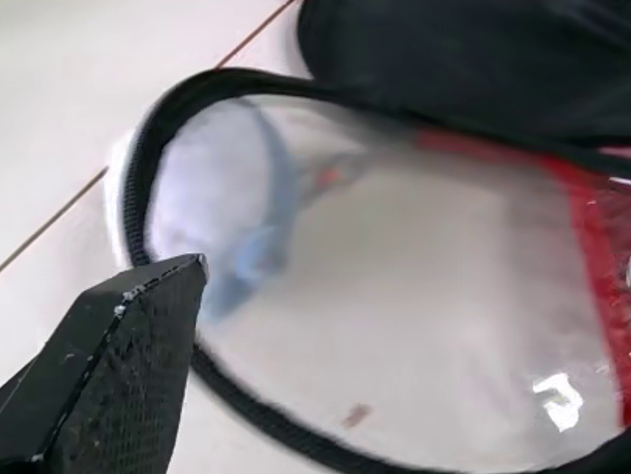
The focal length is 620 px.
Compared with the point at <606, 241>, is the point at <566, 5> closer to the camera?
no
Is the distance from the camera to the point at <477, 300> greater than the distance to the point at <45, 387>?
yes
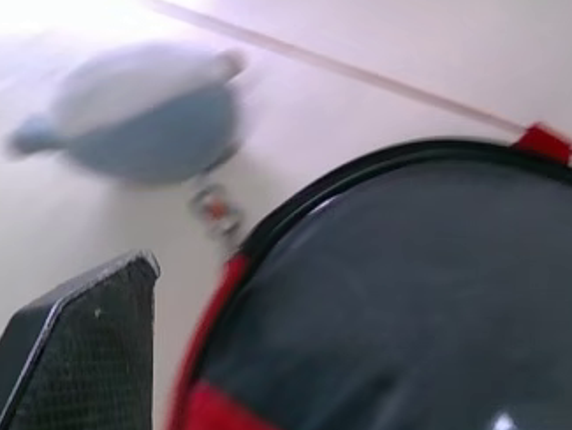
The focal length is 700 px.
Compared with the point at <271, 365>, is the point at <321, 76> closer to the camera?
no
Is the distance from the camera to the point at <317, 217> greater than the distance to the point at <247, 111>?
no
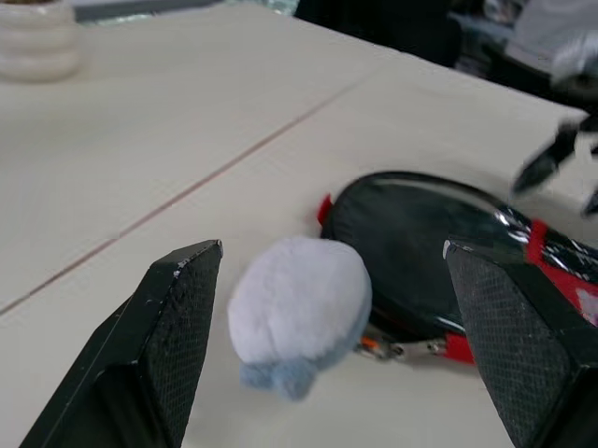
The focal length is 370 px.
Compared with the point at <131, 226>, is the point at <574, 320> closer to the camera?
yes
Is the distance from the camera to the point at <122, 331> greater than the distance to the point at <136, 204>?
no
